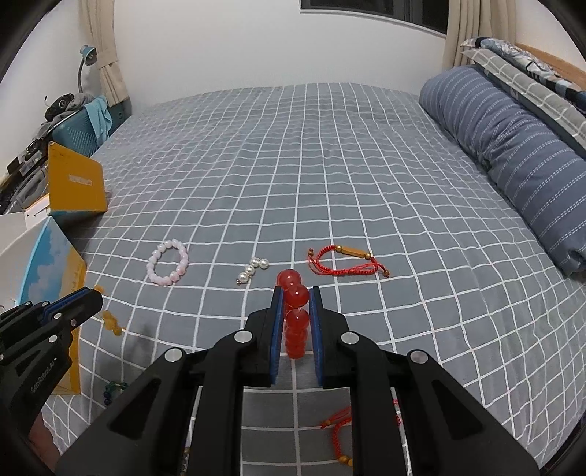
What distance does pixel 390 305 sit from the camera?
0.221m

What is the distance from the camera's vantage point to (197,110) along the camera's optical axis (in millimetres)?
744

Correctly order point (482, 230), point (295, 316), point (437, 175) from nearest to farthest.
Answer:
point (295, 316) < point (482, 230) < point (437, 175)

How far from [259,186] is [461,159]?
57.6cm

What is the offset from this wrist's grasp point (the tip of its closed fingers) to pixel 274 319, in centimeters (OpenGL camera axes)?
(-1.1, 0.4, 4.2)

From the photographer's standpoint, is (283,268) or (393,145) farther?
(393,145)

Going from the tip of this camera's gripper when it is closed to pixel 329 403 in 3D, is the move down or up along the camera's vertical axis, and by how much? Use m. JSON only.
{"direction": "down", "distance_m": 0.106}

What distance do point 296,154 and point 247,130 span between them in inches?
8.84

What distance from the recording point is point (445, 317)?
0.666 feet

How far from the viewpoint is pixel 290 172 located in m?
0.432

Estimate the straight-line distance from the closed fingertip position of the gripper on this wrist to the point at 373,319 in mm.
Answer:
121

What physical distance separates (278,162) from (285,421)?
448mm

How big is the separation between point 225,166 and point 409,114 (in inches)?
27.46

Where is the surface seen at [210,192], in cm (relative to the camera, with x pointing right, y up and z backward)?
(-16.3, 8.6, -38.7)

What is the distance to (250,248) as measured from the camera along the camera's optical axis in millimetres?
286

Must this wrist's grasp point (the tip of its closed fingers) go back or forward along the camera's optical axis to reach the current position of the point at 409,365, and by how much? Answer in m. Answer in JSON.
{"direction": "back", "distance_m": 0.072}

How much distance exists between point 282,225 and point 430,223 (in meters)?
0.230

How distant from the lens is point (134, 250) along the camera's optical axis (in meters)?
0.282

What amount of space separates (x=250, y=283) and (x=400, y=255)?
188 millimetres

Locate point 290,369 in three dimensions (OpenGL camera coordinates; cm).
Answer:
(-0.8, -11.8, -18.0)

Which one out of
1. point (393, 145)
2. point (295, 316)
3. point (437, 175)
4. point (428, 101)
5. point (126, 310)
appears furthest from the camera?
point (428, 101)

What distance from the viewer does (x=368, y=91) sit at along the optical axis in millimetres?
773

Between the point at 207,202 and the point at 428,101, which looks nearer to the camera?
the point at 207,202

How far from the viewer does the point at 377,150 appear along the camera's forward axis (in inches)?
19.96

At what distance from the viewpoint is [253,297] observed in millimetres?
234

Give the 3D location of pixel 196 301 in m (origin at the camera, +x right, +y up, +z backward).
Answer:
(-0.114, -0.070, -0.228)

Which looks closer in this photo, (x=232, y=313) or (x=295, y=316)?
(x=295, y=316)
